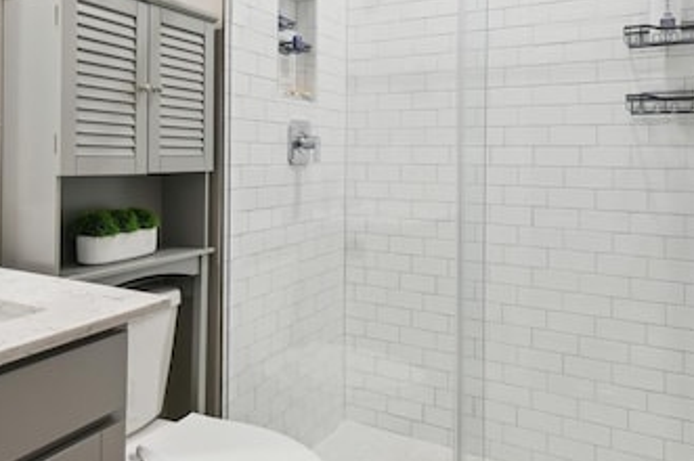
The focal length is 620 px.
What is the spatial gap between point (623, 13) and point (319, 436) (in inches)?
73.7

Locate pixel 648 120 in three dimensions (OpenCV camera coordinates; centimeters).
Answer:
(100, -39, 226)

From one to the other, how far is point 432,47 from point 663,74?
752 mm

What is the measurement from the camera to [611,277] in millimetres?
2369

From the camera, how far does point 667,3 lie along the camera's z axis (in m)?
2.17

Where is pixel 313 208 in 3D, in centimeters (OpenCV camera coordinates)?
(-14, -9, 239)

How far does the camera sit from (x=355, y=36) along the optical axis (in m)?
2.37

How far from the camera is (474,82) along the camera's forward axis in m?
2.16

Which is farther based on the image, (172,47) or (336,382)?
(336,382)

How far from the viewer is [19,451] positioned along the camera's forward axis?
0.94 metres

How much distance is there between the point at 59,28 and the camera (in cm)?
137

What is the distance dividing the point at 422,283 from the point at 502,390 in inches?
19.3

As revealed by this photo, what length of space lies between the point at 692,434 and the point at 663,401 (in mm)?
119

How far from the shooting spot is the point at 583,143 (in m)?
2.34

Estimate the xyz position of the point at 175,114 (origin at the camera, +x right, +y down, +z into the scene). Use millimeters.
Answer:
(-517, -349, 1789)

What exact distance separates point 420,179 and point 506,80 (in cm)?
49

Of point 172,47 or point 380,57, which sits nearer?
point 172,47

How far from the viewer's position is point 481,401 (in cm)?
222

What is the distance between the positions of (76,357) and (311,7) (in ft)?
5.44

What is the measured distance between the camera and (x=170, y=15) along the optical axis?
1730 millimetres
